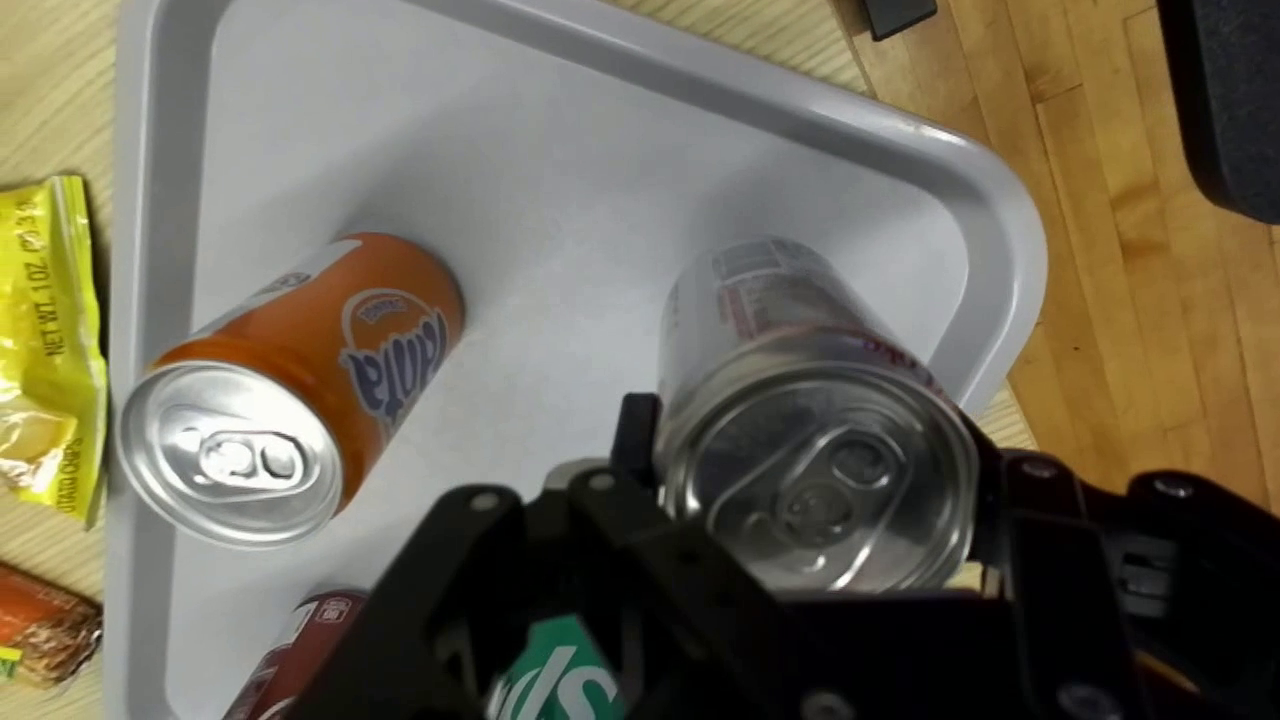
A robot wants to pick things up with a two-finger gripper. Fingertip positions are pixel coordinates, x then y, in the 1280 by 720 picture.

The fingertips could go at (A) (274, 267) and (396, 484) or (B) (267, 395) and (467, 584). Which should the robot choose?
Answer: A

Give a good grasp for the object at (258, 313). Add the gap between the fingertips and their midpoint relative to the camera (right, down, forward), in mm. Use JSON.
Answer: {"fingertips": [[176, 298], [400, 489]], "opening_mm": 78, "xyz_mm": [-97, 13, 202]}

